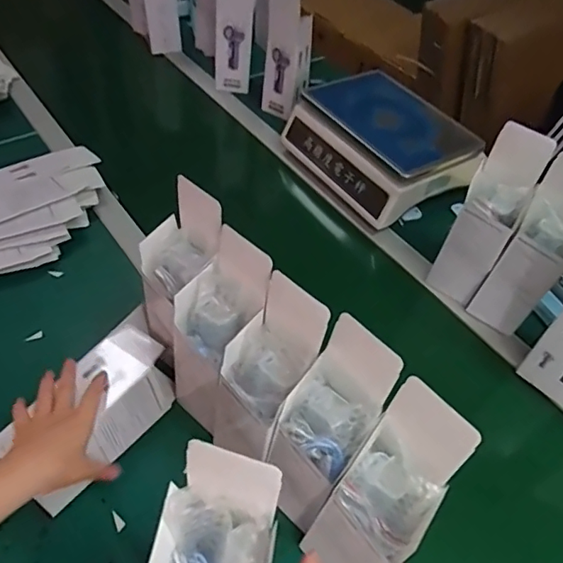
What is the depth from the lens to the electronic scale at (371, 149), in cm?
92.0
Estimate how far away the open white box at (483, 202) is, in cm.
71.3
